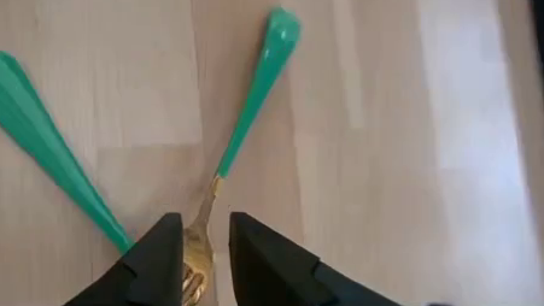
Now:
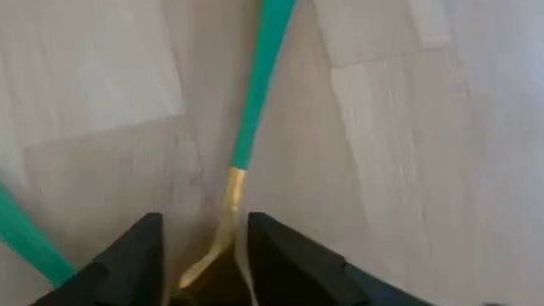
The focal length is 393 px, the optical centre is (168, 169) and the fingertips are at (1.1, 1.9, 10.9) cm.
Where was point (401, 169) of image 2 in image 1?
[328, 200]
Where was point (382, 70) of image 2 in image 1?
[325, 138]
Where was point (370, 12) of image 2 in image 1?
[322, 102]
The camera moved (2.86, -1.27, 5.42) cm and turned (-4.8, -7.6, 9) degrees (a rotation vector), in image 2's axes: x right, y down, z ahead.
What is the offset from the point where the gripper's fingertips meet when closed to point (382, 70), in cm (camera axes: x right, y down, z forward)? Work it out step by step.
Same point in image 1: (325, 138)
Lens distortion: small
Without the rotation = (325, 138) rotated by (4.8, 7.6, -9) degrees = (381, 71)
Parallax in x = 381 - 382 = -1 px, too small to triangulate
Depth by eye ≈ 12.2 cm
Right of the camera = (x - centre x) × depth / focal length = (382 - 168) × 12.2 / 393 = 6.6 cm
Down from the camera = (y - centre y) × depth / focal length = (70 - 169) × 12.2 / 393 = -3.1 cm
From the fingertips = (right, down, depth) - fingertips = (6.6, -3.1, 12.2) - (1.1, 1.9, 10.9) = (5.5, -5.0, 1.3) cm
Between the fingers? no
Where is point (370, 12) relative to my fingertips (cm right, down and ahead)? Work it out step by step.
Same point in image 1: (322, 102)
Lens distortion: small
Without the rotation = (322, 102) rotated by (4.8, 7.6, -9) degrees = (373, 32)
Parallax in y = 32 - 12 = 20 px
Pixels from centre = 32 - 169 = -137 px
Depth = (focal length × move down - pixels from centre × move ahead) / parallax = (393 × (-1.27) - (-137) × 5.42) / 20 = (-499.11 - (-742.54)) / 20 = 243.43 / 20 = 12.2 cm
Right of the camera = (x - centre x) × depth / focal length = (370 - 168) × 12.2 / 393 = 6.3 cm
Down from the camera = (y - centre y) × depth / focal length = (12 - 169) × 12.2 / 393 = -4.9 cm
From the fingertips = (right, down, depth) - fingertips = (6.3, -4.9, 12.2) - (1.1, 1.9, 10.9) = (5.2, -6.8, 1.3) cm
Between the fingers? no
